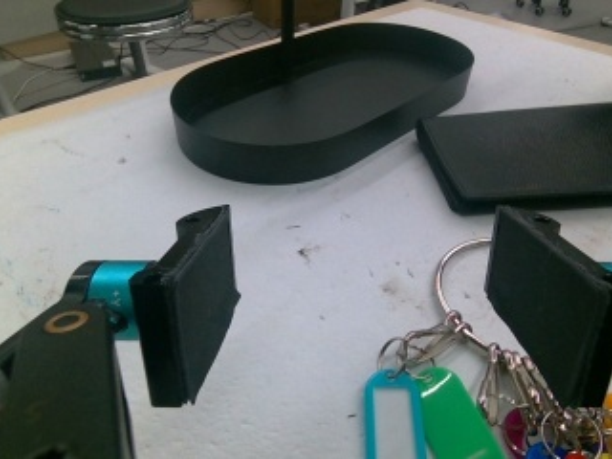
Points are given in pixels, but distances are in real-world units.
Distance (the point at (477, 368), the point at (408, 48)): 375 mm
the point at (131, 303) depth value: 80 mm
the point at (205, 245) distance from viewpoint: 87 mm
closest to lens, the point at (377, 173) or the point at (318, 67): the point at (377, 173)
